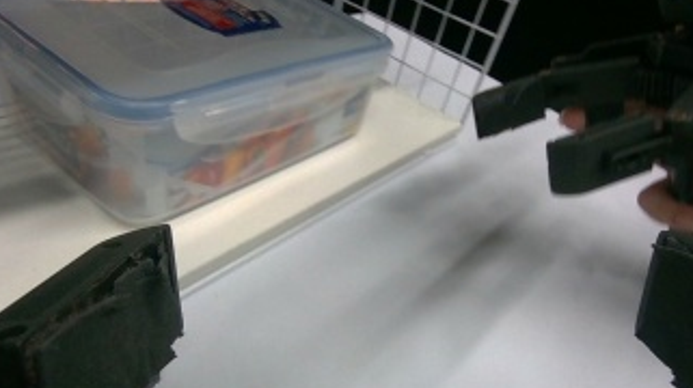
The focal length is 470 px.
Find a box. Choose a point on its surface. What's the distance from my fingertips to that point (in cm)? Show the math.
Where the fingertips would meet: pixel (404, 259), depth: about 11.4 cm
Box: pixel (188, 80), depth: about 19.4 cm
Forward = object depth - fingertip depth = 19.4 - 11.4 = 8.0 cm
Right of the fingertips: about -8.3 cm
Down from the fingertips: about -6.9 cm
Straight-line distance = sqrt(forward^2 + right^2 + down^2) = sqrt(8.0^2 + (-8.3)^2 + (-6.9)^2) = 13.4 cm
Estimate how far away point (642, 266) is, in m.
0.332
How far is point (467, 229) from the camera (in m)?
0.309
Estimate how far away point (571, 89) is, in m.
0.246
